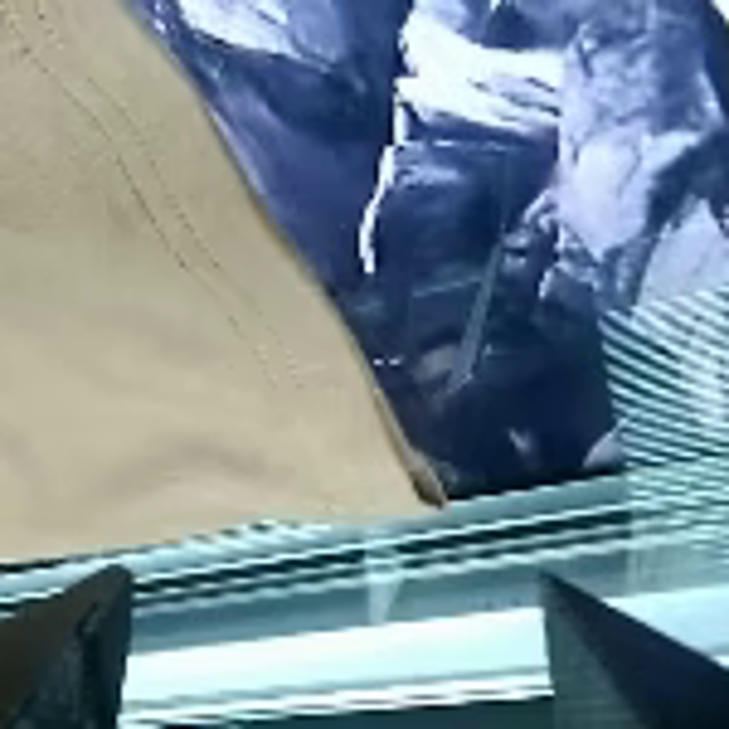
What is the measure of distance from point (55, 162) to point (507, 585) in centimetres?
17.0

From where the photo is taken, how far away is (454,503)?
0.296 m

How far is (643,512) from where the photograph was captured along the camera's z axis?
0.289 metres

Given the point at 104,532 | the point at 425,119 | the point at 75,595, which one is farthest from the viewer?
the point at 104,532

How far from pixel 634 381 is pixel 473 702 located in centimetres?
14.6

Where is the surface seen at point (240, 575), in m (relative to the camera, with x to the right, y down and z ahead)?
(-0.037, 0.063, 0.330)

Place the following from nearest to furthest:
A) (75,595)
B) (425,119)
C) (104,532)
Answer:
1. (75,595)
2. (425,119)
3. (104,532)

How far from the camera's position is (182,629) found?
0.354 metres

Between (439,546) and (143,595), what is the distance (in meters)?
0.099

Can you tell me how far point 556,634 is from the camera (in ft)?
0.509

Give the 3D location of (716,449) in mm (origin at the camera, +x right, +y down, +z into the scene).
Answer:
(84, 20, 270)

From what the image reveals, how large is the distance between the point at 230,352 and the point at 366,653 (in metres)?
0.126

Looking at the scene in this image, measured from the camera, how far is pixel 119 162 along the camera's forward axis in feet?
0.767

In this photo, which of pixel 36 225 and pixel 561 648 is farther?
pixel 36 225

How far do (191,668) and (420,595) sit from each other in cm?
9.3

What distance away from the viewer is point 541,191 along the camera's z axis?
0.745 ft

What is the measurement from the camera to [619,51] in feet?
0.671

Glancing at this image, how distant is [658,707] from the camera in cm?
12.1

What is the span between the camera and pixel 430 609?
0.328 metres

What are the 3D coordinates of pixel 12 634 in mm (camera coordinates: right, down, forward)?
(-43, 33, 132)

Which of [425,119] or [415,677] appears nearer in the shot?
[425,119]

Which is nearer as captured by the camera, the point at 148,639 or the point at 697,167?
the point at 697,167

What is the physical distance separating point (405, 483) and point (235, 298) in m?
0.070
